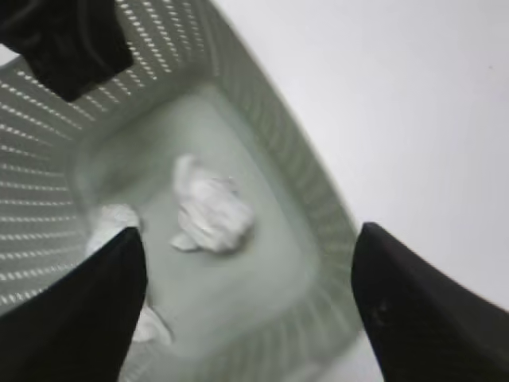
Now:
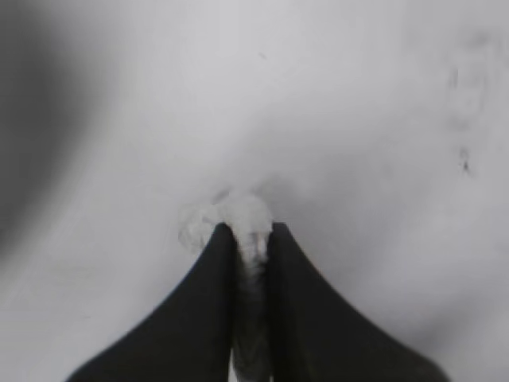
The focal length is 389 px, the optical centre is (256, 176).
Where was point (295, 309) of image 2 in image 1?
on the gripper
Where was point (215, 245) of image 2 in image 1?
on the gripper
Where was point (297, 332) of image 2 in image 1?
on the gripper
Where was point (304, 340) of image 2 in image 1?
on the gripper
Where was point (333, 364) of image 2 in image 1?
on the gripper
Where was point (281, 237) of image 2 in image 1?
on the gripper
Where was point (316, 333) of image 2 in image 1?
on the gripper
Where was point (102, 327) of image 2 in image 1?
out of view
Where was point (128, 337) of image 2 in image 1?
on the gripper
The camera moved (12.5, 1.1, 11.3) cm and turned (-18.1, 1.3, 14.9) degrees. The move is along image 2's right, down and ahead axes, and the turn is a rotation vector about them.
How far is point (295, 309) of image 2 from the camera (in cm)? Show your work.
Match in image 1: it moves with the camera, so can't triangulate
Depth ≈ 7.6 cm
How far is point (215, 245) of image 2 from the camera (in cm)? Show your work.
Match in image 1: it moves with the camera, so can't triangulate
Depth ≈ 10.3 cm
